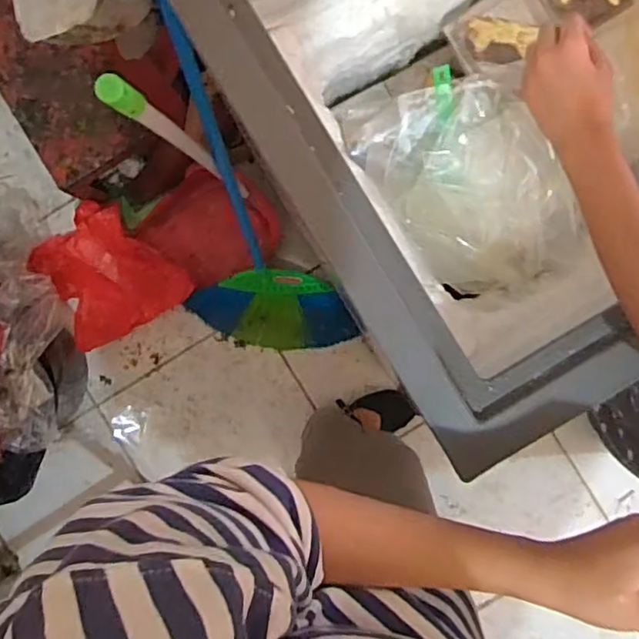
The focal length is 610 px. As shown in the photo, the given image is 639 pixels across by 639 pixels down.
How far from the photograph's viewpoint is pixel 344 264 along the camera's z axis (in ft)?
1.718

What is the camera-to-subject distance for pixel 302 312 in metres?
1.280

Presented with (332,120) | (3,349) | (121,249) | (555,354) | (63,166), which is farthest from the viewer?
(121,249)

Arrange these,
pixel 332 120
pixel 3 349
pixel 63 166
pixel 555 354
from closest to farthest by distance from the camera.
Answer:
pixel 555 354, pixel 332 120, pixel 3 349, pixel 63 166

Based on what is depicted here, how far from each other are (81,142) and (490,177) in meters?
0.793

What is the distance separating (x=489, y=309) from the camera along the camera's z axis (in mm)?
699

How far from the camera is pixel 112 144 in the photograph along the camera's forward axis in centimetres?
111.8

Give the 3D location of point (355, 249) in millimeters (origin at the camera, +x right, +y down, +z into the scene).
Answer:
(31, -60, 526)

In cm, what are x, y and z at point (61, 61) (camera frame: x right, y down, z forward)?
(-46.9, -46.9, 111.9)

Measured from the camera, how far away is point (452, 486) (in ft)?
4.145

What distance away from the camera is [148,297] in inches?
50.24

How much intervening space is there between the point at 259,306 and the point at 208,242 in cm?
17.9

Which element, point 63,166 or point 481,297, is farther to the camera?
point 63,166

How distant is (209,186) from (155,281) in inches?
8.76

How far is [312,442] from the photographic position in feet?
3.572

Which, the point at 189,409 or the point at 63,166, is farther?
the point at 189,409

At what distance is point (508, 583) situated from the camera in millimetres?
390

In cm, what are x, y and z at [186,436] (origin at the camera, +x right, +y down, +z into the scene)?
(-28.1, 24.7, 130.3)

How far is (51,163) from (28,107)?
14.2 centimetres

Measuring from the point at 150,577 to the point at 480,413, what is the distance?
14.54 inches

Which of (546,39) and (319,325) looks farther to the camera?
(319,325)

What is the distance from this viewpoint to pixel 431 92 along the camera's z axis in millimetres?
709

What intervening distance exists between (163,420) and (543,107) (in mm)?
1002
